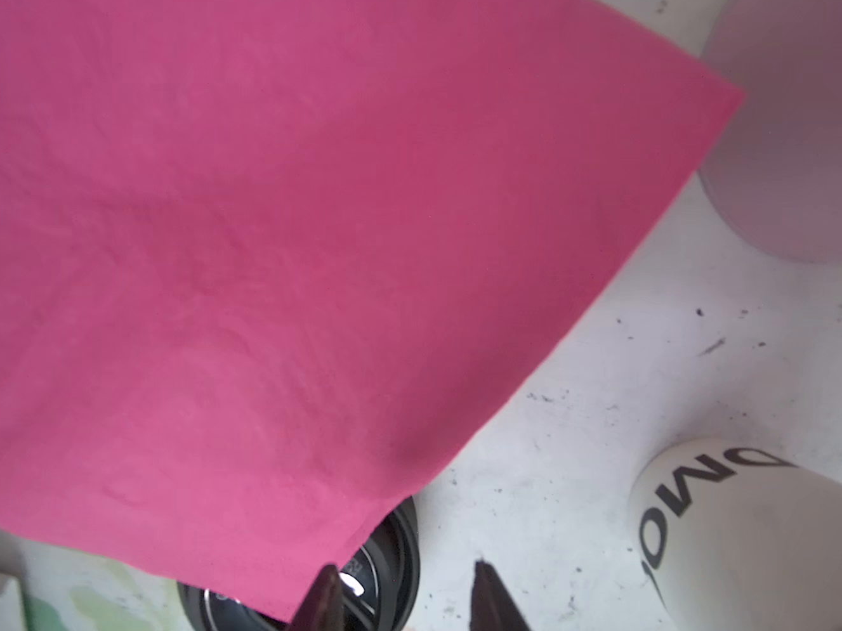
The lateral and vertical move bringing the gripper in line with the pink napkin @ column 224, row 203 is 5.5 cm to the left and 6.5 cm up.
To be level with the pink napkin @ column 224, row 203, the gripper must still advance 6.7 cm.
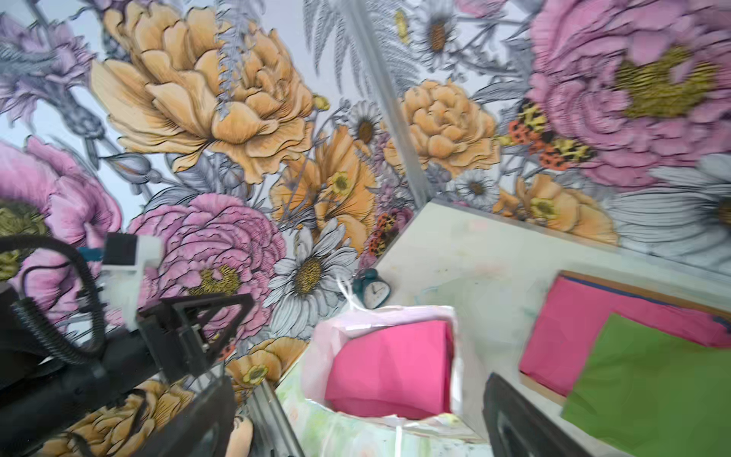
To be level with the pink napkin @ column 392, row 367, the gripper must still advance 17.2 cm.
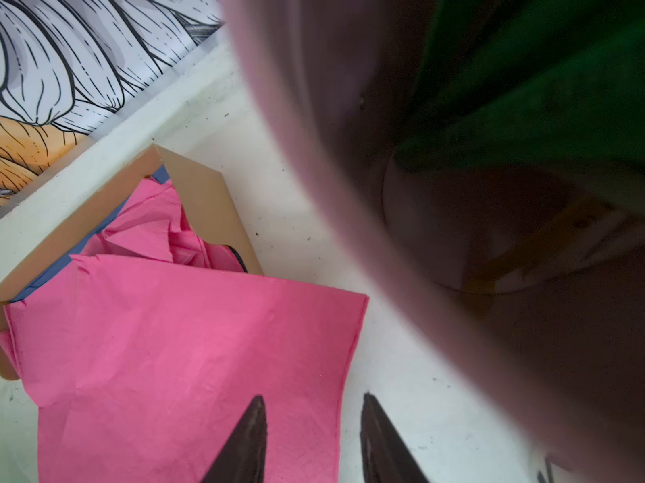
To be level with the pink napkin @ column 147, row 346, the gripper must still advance 6.8 cm.
